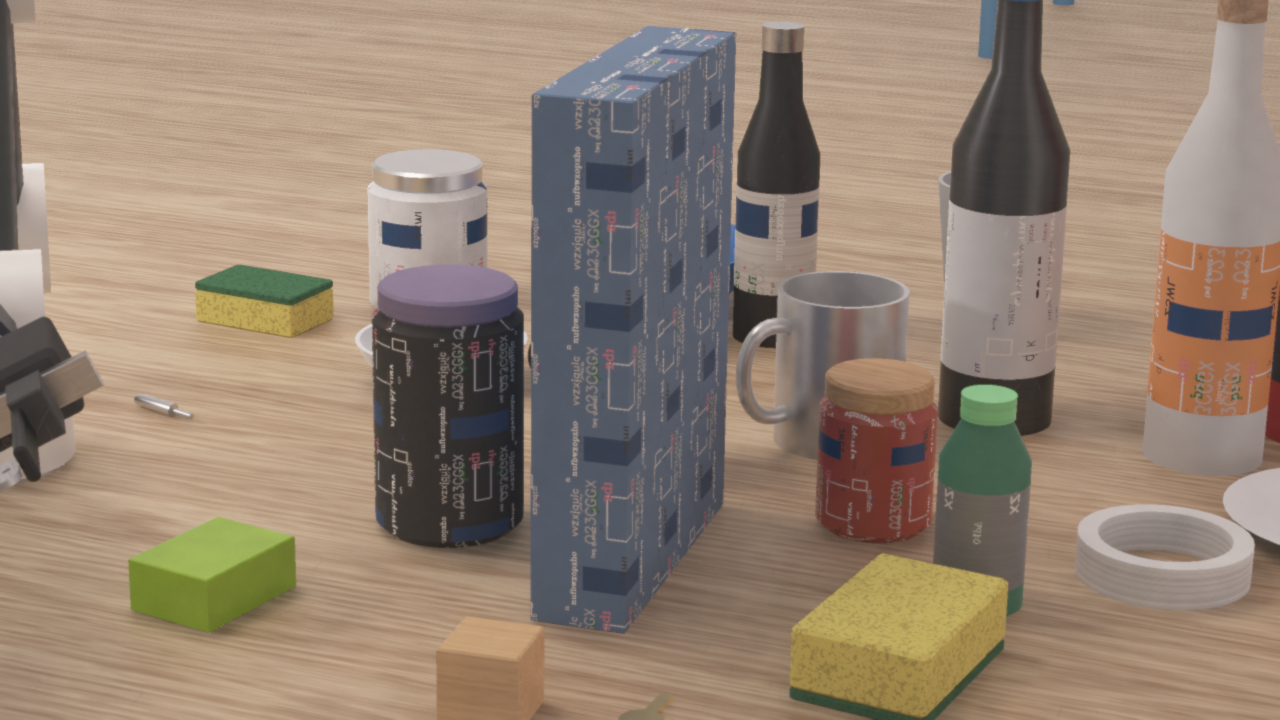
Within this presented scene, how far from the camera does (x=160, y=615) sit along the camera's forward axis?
1359 mm

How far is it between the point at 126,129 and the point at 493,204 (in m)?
0.46

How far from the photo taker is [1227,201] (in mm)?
1540

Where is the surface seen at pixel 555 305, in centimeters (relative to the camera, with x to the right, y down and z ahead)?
(-4.4, -2.8, 130.6)

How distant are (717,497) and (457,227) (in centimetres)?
42.6

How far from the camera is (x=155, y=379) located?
174.3 centimetres

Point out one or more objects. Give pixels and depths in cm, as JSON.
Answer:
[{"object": "block", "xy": [490, 671], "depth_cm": 122.6}]

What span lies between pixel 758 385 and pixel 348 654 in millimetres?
508

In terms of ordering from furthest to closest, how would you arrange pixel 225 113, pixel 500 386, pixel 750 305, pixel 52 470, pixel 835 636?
pixel 225 113 > pixel 750 305 > pixel 52 470 > pixel 500 386 > pixel 835 636

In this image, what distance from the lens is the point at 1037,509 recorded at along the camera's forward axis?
1.53 meters

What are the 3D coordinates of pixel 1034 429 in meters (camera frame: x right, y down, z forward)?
(0.260, 0.046, 1.664)

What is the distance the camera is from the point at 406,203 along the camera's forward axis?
184.5cm

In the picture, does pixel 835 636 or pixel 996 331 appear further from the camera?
pixel 996 331

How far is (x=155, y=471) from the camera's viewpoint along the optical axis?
1573 mm

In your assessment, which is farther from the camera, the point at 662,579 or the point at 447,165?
the point at 447,165

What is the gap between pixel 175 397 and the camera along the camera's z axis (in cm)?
170.7

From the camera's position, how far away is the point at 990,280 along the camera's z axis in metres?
1.63

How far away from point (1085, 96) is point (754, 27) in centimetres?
49.7
